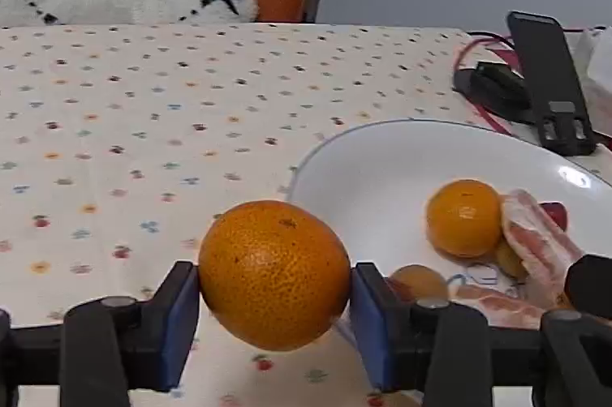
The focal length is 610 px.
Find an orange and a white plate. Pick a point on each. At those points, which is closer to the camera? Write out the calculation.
Orange: pixel (273, 266), depth ~ 14.0 cm
White plate: pixel (367, 182), depth ~ 29.9 cm
Comparison: 14.0 < 29.9
Closer to the camera: orange
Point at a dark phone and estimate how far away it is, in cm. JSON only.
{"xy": [561, 120], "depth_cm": 41.6}
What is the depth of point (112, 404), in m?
0.070
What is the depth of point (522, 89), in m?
0.452
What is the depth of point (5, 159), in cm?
30.1
